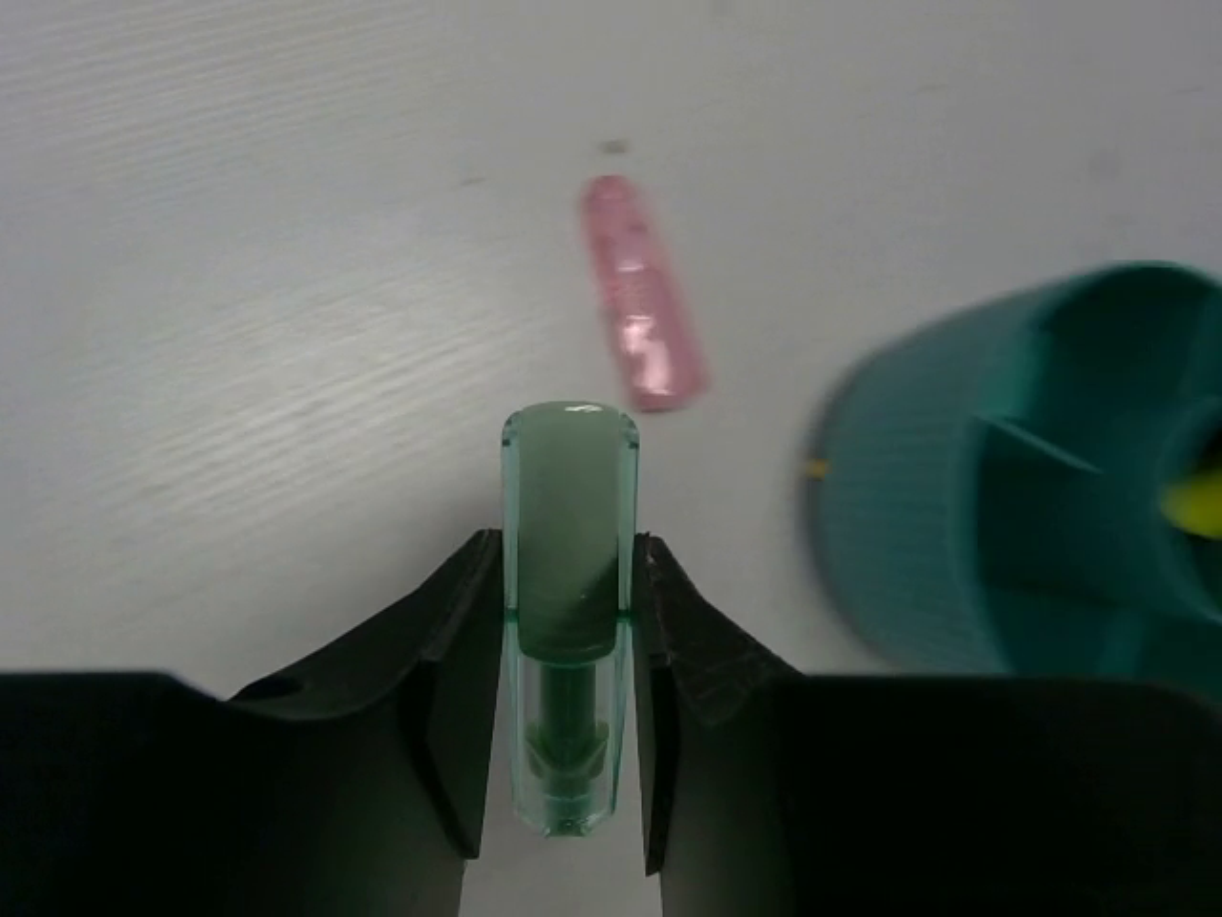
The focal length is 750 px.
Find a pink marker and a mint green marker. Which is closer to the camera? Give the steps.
Pink marker: at (642, 319), depth ≈ 27.8 cm
Mint green marker: at (568, 478), depth ≈ 14.0 cm
Compare the depths: 14.0 < 27.8
Answer: mint green marker
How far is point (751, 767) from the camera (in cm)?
4.3
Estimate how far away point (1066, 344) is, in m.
0.275
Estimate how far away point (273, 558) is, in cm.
24.4
